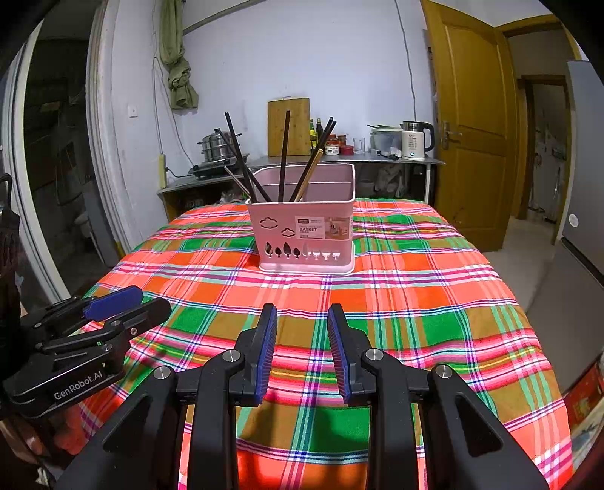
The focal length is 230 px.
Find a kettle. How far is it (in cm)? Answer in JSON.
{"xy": [414, 138], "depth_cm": 108.0}
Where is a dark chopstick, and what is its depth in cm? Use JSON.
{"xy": [255, 199], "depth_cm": 31.8}
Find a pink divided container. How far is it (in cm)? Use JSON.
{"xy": [307, 235], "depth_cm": 30.7}
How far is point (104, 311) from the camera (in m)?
0.134
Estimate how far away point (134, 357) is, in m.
0.205
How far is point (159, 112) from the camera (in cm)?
116.2
